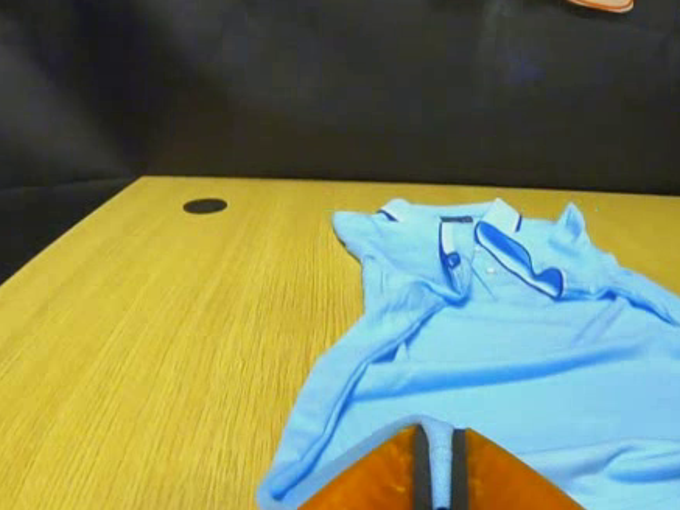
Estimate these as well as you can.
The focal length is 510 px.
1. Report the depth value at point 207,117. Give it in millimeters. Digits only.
651
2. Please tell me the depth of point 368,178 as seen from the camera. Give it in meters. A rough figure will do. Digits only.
0.69
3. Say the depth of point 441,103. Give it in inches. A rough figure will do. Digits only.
25
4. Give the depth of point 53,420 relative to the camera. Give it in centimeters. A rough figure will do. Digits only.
24
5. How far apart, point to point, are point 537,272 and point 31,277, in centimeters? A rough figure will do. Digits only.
47
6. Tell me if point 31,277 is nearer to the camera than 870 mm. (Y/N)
Y
